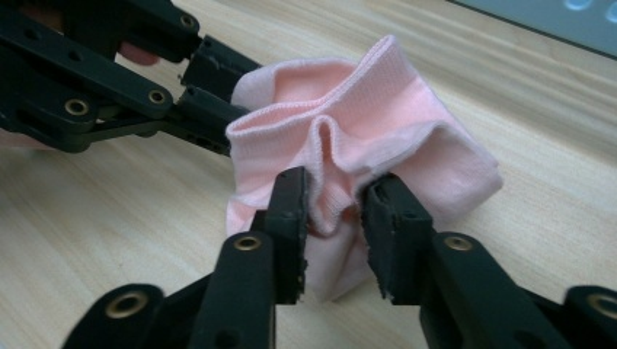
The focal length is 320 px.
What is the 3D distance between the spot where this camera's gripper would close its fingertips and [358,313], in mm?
49

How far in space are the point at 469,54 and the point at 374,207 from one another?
0.364 ft

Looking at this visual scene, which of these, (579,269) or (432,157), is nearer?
(432,157)

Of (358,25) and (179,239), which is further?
(358,25)

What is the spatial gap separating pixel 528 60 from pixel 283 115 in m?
0.123

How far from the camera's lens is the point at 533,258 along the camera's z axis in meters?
0.117

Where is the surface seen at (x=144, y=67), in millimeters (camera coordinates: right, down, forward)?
(-97, -63, 187)

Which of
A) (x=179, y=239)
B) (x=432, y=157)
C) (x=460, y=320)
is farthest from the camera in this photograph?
(x=179, y=239)

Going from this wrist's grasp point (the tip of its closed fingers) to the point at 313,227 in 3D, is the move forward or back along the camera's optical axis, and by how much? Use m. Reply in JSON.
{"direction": "back", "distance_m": 0.019}

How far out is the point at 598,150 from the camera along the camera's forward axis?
0.125 m

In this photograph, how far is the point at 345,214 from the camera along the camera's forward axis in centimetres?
9.5

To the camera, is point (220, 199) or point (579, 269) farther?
point (220, 199)

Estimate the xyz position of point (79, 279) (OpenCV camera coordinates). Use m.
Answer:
(-0.108, 0.050, 0.148)

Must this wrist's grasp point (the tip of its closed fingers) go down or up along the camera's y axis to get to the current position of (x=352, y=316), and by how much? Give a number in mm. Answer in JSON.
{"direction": "down", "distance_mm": 48}

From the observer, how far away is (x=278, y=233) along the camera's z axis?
0.071m

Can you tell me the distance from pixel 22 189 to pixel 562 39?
0.282 metres

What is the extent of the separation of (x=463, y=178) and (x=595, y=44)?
0.345 feet

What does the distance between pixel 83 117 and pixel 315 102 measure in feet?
0.226

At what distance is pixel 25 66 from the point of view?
0.282 ft

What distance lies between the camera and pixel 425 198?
9.5 cm

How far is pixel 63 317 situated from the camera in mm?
142

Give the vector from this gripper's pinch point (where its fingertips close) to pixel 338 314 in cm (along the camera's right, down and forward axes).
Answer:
(0.3, 4.8, 1.0)

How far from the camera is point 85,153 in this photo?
0.173 m

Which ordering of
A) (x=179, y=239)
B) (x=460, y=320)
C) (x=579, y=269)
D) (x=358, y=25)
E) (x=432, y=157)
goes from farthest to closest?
1. (x=358, y=25)
2. (x=179, y=239)
3. (x=579, y=269)
4. (x=432, y=157)
5. (x=460, y=320)

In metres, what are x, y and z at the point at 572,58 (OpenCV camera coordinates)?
(0.118, -0.051, 0.140)

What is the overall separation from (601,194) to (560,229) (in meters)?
0.021

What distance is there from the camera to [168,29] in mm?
119
